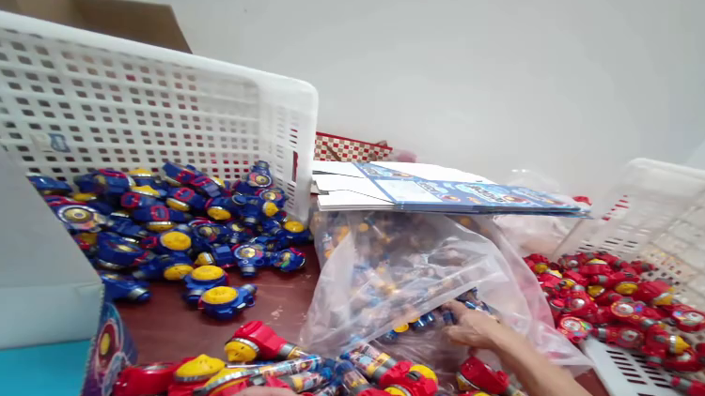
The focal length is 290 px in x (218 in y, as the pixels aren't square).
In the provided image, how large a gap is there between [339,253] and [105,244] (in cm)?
34.8

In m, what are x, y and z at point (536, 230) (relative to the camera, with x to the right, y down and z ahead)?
(0.552, 0.118, 0.804)

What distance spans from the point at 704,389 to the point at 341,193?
726mm

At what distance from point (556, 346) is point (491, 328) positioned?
0.471ft

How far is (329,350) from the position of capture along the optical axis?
0.364 metres

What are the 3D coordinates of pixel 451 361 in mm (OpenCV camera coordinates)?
(154, 347, 397)

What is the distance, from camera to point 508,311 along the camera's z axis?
407 mm

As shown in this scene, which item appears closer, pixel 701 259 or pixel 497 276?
pixel 497 276

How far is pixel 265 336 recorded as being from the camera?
36.7 cm

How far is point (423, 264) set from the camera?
0.457 m

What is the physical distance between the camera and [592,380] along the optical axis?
351 mm

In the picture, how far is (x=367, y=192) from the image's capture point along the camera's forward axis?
21.80 inches

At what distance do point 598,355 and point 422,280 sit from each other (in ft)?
1.255

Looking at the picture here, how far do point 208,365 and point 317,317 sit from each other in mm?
140

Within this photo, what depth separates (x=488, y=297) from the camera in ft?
1.410

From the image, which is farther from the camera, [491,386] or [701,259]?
[701,259]

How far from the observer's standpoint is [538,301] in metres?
0.413

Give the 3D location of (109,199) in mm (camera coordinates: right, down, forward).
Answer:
(-424, 16, 637)

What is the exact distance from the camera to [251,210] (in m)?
0.660

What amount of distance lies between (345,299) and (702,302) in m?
0.682
